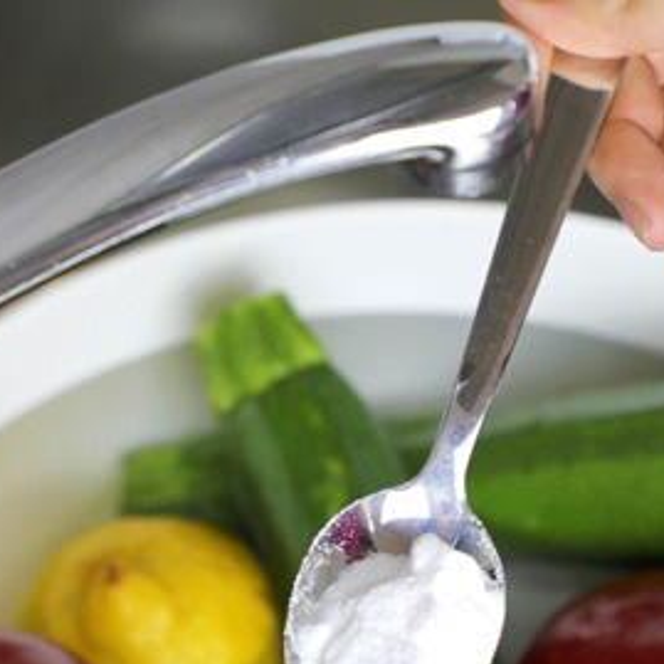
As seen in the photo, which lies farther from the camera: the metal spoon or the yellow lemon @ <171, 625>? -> the yellow lemon
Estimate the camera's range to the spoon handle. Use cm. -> 36.7 cm
